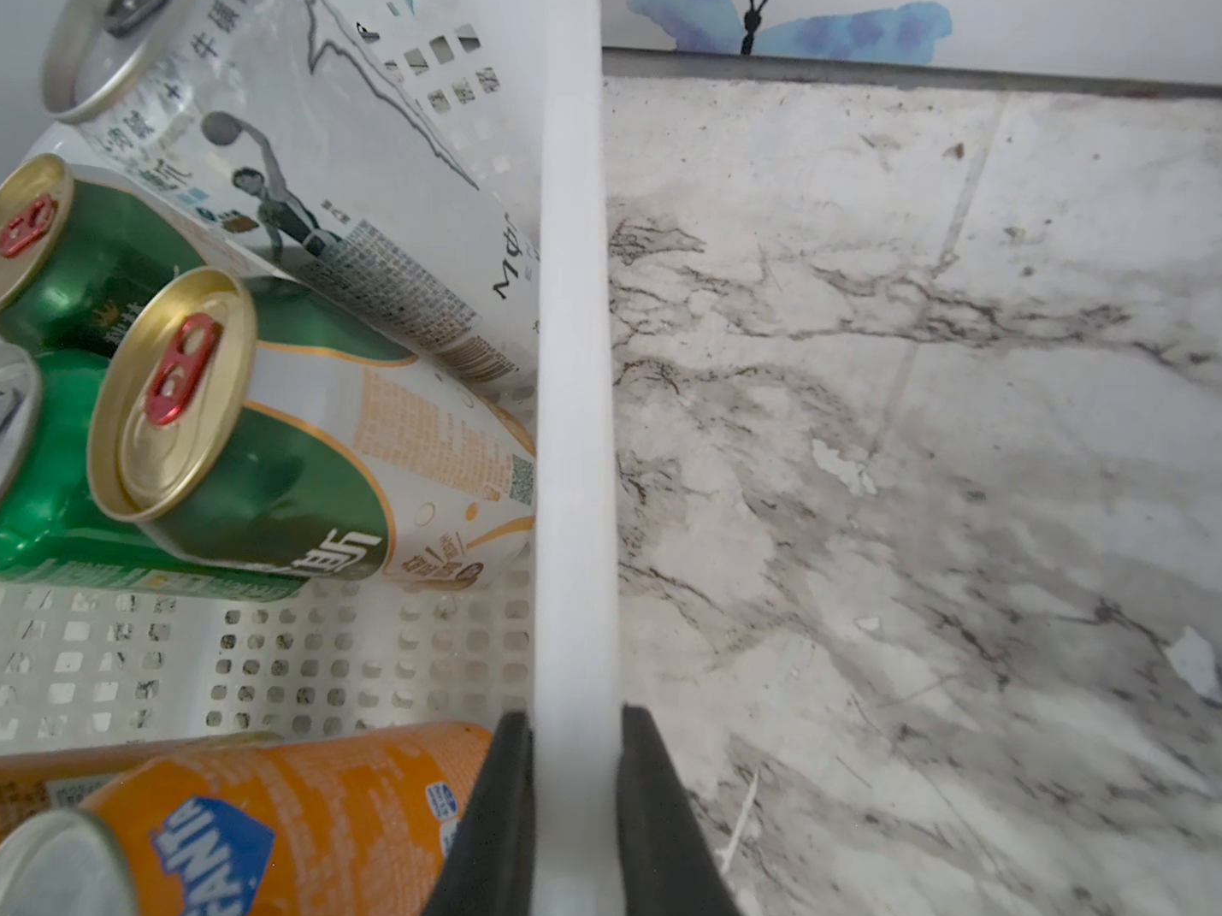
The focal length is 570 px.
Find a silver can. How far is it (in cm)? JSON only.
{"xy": [211, 74], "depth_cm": 10.7}
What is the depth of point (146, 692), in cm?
21.8
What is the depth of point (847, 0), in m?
0.205
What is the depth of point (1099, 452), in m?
0.151
